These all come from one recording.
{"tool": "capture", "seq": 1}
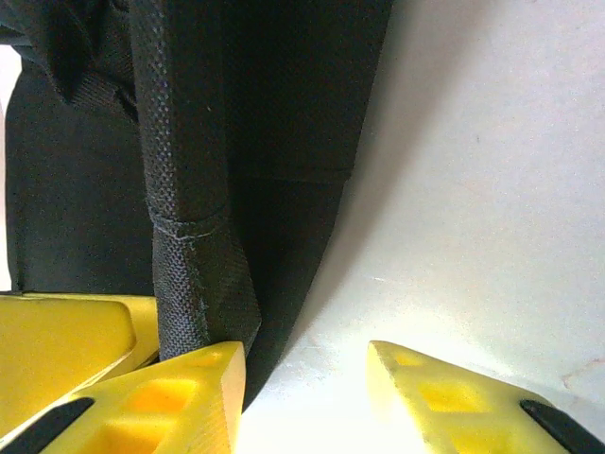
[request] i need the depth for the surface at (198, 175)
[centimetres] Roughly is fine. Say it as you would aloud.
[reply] Eight centimetres
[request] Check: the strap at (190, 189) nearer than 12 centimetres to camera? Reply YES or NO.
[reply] YES
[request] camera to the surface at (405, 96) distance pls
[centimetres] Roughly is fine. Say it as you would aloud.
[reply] Ten centimetres
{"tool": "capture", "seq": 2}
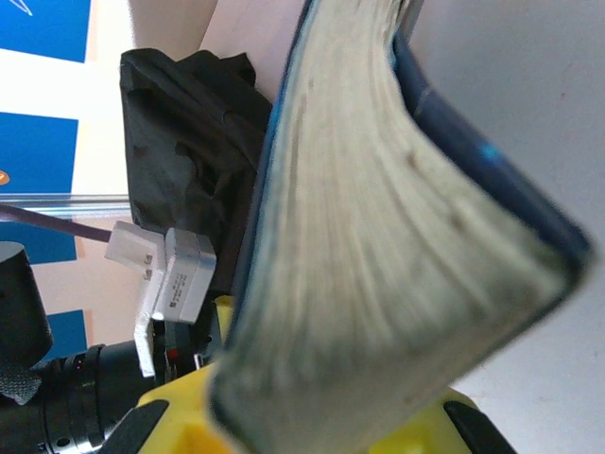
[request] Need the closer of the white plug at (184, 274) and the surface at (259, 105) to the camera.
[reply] The white plug at (184, 274)
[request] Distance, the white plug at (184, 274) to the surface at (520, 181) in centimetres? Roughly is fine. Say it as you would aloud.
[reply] Eighteen centimetres
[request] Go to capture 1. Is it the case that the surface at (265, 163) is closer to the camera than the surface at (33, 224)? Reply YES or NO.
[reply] YES
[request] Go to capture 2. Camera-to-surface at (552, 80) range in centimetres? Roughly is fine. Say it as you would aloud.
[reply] Seventeen centimetres
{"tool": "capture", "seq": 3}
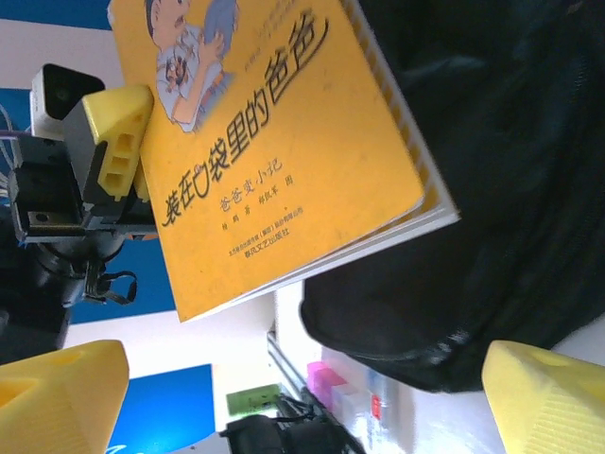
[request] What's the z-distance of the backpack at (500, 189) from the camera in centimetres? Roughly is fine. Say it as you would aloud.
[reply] Eighteen centimetres
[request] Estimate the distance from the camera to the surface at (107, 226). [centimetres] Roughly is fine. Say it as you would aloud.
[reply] Twenty-three centimetres
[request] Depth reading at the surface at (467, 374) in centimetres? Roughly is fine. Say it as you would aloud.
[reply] Twenty-one centimetres
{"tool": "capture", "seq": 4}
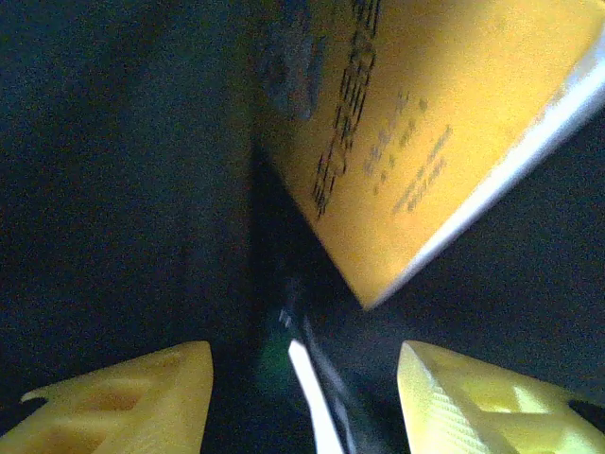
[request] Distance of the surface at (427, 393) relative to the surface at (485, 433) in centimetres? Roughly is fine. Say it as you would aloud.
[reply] Two centimetres
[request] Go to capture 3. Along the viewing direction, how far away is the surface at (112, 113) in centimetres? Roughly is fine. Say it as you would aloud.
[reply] Twenty centimetres
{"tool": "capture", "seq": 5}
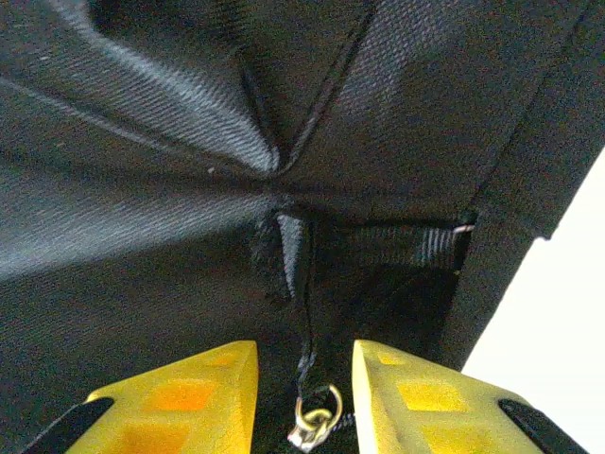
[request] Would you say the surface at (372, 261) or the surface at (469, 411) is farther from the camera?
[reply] The surface at (372, 261)
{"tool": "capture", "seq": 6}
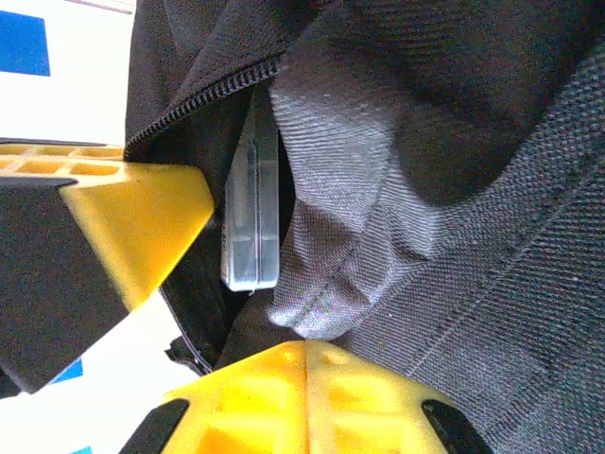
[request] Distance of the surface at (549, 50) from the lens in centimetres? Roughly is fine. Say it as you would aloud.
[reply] Seven centimetres
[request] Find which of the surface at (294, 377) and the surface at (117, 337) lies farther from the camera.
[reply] The surface at (117, 337)
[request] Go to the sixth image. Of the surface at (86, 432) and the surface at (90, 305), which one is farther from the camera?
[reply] The surface at (86, 432)
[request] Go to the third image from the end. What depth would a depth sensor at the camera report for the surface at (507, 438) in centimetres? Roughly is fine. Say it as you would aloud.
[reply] Six centimetres
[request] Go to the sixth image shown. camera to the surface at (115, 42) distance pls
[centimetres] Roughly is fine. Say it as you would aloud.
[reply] Sixty-eight centimetres
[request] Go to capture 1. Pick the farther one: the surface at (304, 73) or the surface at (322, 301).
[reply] The surface at (322, 301)
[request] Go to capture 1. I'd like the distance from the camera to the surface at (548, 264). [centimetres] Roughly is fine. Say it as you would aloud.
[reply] Eight centimetres
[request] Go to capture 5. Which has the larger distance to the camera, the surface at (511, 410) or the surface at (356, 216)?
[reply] The surface at (356, 216)
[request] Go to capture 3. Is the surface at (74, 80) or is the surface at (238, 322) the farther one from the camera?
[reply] The surface at (238, 322)
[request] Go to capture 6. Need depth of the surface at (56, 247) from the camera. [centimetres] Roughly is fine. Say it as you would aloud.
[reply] Eight centimetres
